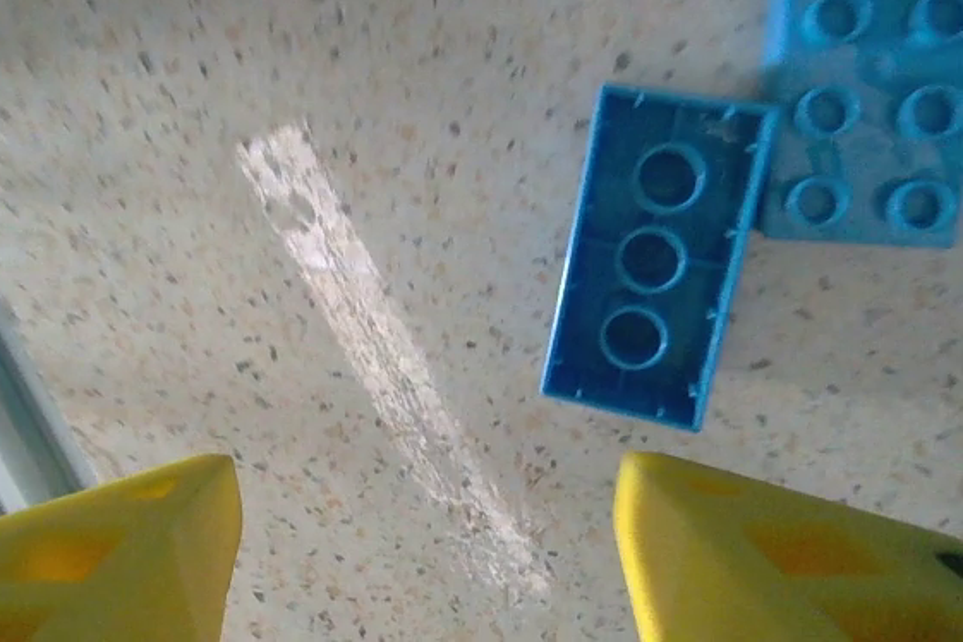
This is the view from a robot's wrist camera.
If the gripper drifted off the light blue brick at pixel <869, 59> and ended up over the dark blue brick at pixel <654, 256>, which way did it drift, right or left? -> left
To crop away whatever lies beyond the dark blue brick at pixel <654, 256>, on the side opposite the light blue brick at pixel <869, 59>, which edge of the image would you trim, left or right? -> left
If a banner gradually covered the image from the top down, which of the light blue brick at pixel <869, 59> or the dark blue brick at pixel <654, 256> would be hidden first? -> the light blue brick
